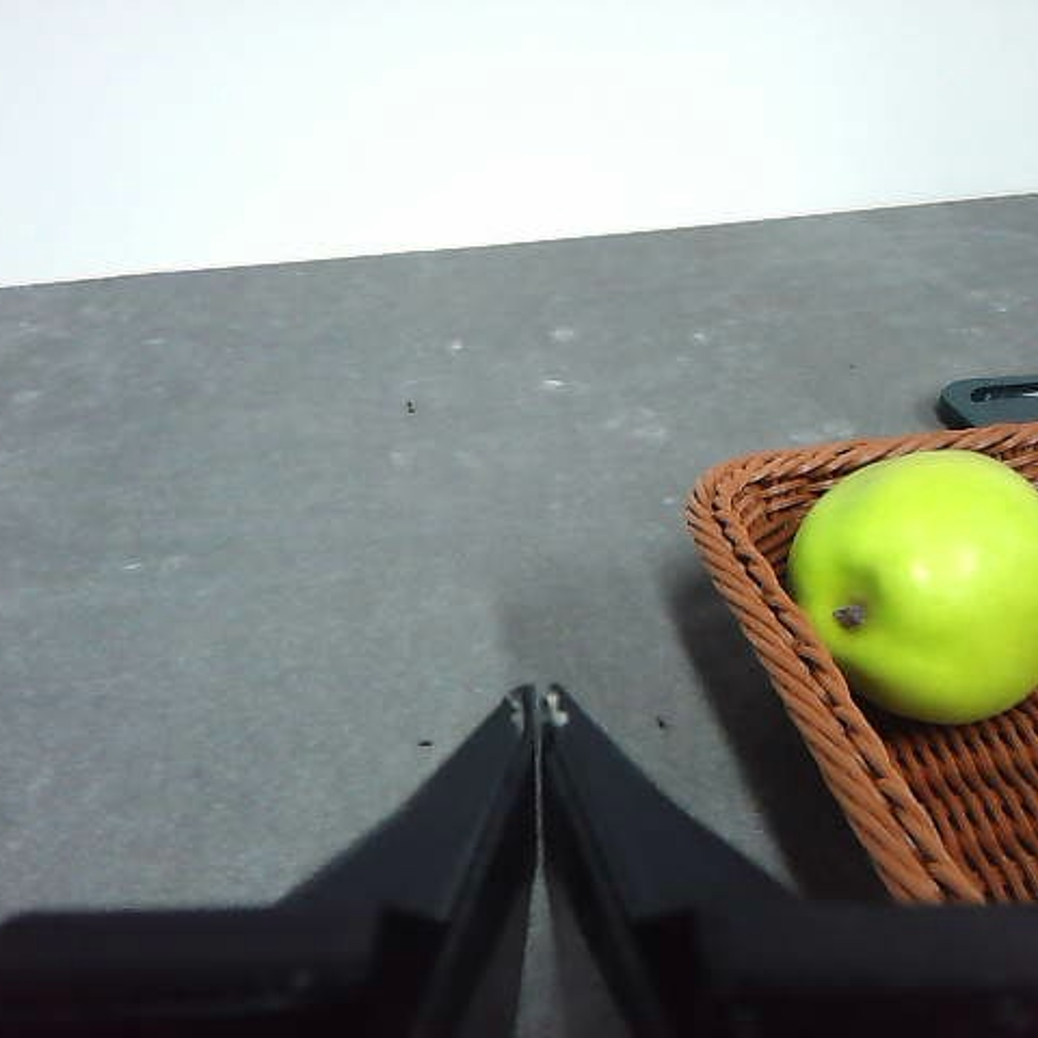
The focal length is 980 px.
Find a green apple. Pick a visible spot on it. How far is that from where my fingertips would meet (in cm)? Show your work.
Where the fingertips would meet: at (537, 718), depth ≈ 13.3 cm
Green apple: at (933, 571), depth ≈ 24.2 cm
Ahead = object depth - fingertip depth = 24.2 - 13.3 = 10.9 cm
Right of the fingertips ≈ 9.7 cm
Down from the fingertips ≈ -1.4 cm
Distance = sqrt(ahead^2 + right^2 + down^2) = sqrt(10.9^2 + 9.7^2 + (-1.4)^2) = 14.7 cm
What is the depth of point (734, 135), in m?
0.735
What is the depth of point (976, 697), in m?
0.249
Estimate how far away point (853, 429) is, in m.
0.468
